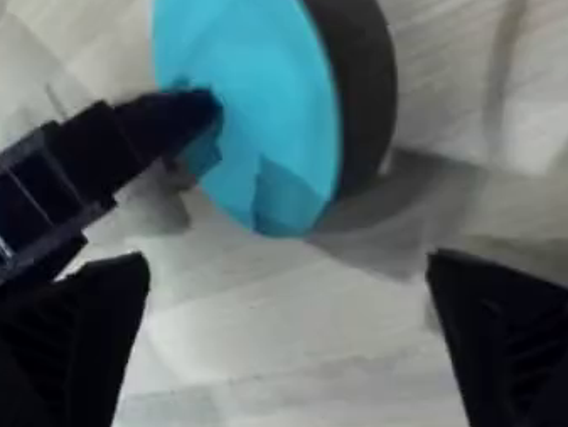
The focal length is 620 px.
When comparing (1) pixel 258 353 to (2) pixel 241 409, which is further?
(2) pixel 241 409

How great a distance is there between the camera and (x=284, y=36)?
20.5cm

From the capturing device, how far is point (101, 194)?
0.722 ft

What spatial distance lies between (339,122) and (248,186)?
0.07m

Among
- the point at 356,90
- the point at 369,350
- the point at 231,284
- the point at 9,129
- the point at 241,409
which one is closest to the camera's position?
the point at 356,90

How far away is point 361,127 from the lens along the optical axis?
0.23 meters

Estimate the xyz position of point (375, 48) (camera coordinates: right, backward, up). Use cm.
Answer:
(3.2, -21.9, 5.8)

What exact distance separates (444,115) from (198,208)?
13.3 cm

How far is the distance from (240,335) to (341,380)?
59 millimetres

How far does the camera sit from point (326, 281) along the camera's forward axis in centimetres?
26.5

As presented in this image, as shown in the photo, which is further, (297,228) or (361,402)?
(361,402)

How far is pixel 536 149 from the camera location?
0.20m

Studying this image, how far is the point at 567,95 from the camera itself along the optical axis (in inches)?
7.39

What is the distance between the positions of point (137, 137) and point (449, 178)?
4.58 inches

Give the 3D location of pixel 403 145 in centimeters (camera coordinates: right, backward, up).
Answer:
(4.3, -22.4, 2.4)

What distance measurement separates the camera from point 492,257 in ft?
0.71

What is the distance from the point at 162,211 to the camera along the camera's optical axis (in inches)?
12.37

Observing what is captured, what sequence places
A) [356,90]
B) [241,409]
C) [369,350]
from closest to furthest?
[356,90] → [369,350] → [241,409]

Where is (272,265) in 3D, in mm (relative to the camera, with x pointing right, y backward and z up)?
(-5, -282, -24)

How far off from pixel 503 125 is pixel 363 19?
6.1cm

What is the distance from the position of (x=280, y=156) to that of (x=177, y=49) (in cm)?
7.0

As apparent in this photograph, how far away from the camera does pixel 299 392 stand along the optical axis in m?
0.30

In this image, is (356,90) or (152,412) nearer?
(356,90)
